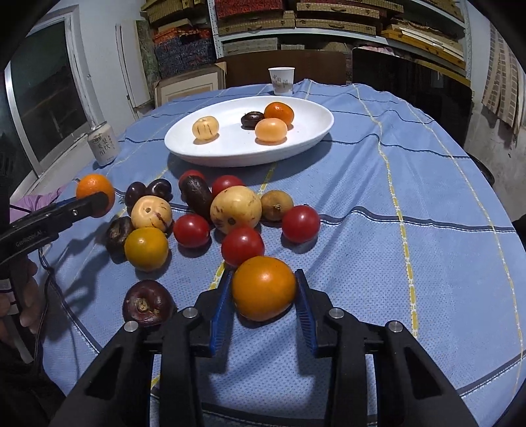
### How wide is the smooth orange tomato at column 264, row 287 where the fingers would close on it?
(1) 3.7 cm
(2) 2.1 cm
1

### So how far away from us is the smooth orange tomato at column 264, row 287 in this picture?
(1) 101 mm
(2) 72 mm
1

